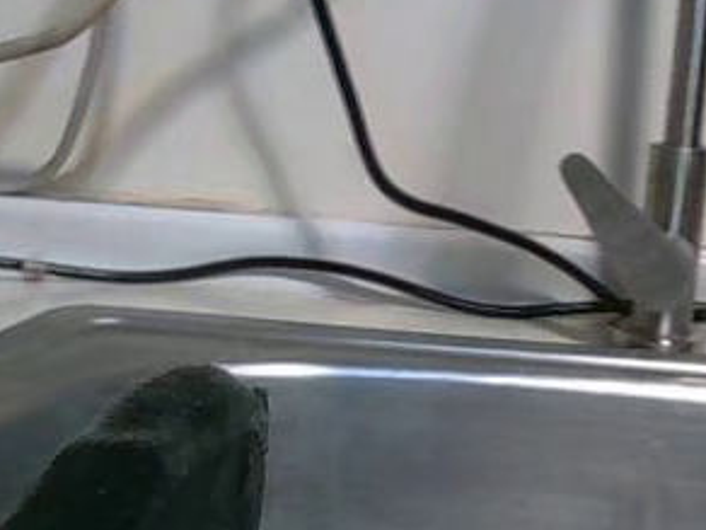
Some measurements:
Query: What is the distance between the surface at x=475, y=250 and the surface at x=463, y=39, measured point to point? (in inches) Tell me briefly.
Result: approx 4.0 inches
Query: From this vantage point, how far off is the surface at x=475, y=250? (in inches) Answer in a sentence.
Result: That's 18.8 inches.
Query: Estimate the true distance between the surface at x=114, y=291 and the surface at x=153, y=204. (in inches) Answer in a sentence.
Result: They're about 2.2 inches apart.
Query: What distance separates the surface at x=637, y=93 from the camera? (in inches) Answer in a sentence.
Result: It's about 18.1 inches away.
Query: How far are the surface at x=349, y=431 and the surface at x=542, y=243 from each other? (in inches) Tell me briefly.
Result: Just about 5.8 inches.
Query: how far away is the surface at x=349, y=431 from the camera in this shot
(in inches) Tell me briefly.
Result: Maybe 15.7 inches.
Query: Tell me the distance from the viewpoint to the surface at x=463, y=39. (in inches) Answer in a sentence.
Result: It's roughly 18.5 inches from the lens.
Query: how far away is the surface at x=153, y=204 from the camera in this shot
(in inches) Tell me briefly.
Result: 20.3 inches, roughly.
